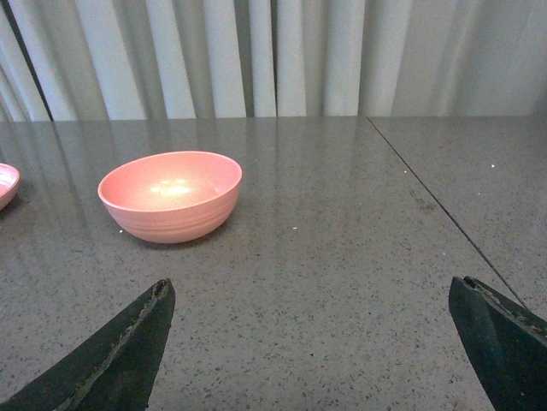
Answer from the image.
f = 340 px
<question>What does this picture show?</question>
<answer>It shows a pink bowl on a speckled grey surface in front of a pale curtain, with part of another pink item at the left edge and dark gripper fingers in the lower corners.</answer>
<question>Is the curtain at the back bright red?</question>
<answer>No, the curtain at the back is white or pale grey.</answer>
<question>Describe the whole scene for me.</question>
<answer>A pink bowl sits on a speckled grey surface, with part of another pink object cut off at the left edge. Pale, pleated curtain-like material hangs along the back, and a dark thin line runs across the surface on the right. Two dark gripper fingers reach in from the bottom corners.</answer>
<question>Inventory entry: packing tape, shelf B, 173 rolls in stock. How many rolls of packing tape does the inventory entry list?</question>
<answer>The entry lists 173 rolls of packing tape.</answer>
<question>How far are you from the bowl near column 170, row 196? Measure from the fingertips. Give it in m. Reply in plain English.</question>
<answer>The separation between the fingertips and the bowl near column 170, row 196 measures 0.318 metres.</answer>
